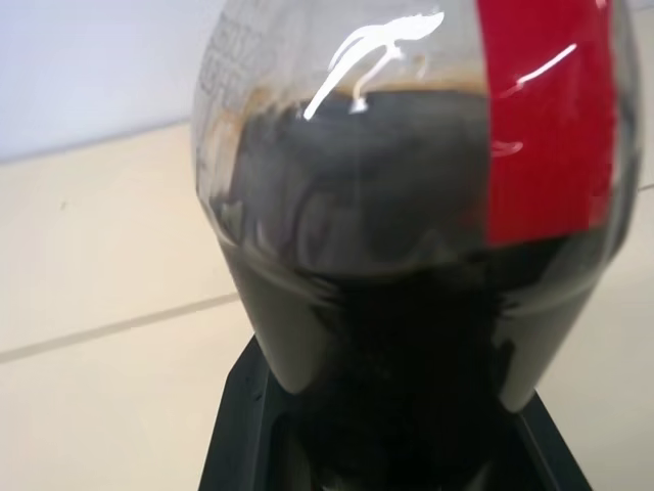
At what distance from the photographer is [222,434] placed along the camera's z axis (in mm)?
61

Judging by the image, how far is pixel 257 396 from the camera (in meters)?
0.07

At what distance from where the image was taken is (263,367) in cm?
6.9

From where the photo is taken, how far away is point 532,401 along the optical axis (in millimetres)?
70
